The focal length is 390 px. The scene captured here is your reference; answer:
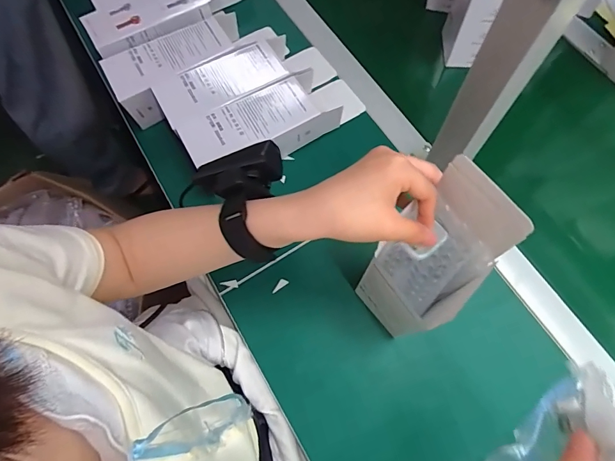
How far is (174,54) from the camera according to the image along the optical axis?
0.512 m

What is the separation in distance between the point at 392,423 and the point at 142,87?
0.493 m

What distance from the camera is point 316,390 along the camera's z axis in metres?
0.459

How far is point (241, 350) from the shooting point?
1.563ft

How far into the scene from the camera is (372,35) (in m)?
1.135

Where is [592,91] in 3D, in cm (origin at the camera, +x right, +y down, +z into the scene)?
(45.8, -22.2, 59.8)

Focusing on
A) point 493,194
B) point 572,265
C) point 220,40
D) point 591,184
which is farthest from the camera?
point 572,265

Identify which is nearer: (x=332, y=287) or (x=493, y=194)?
(x=493, y=194)

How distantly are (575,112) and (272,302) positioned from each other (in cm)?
59.6

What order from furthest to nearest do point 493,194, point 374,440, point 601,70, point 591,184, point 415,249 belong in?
point 591,184 > point 601,70 > point 374,440 > point 415,249 > point 493,194

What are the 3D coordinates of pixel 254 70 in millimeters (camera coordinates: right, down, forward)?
(-67, -206, 499)

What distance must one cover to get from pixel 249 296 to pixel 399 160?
0.927ft

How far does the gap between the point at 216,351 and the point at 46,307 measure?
0.248m

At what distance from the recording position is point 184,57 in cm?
51.1

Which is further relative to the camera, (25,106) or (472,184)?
(25,106)

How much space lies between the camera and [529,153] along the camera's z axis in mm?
765

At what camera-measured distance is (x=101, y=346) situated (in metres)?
0.249

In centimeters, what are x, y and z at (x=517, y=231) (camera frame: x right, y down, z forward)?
(13.7, 0.0, 25.1)

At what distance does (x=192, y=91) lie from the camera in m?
0.495

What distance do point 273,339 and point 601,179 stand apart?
64.9cm

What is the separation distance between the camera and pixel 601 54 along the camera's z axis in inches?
22.62

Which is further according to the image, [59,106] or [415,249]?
[59,106]

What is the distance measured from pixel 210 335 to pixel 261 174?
232mm
